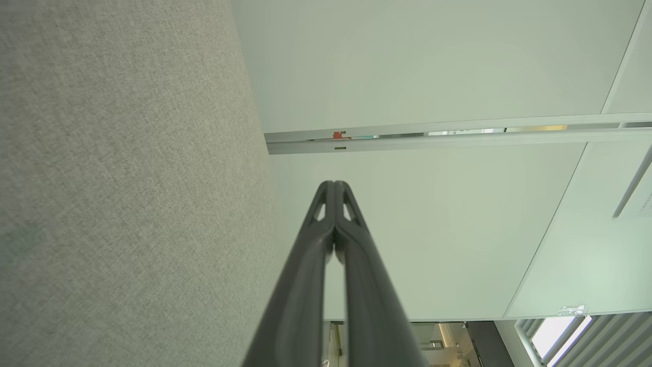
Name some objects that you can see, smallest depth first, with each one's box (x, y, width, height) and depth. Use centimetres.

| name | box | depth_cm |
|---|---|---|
| white cabinet | [233, 0, 410, 133] | 65.2 |
| white cabinet | [270, 143, 315, 178] | 90.0 |

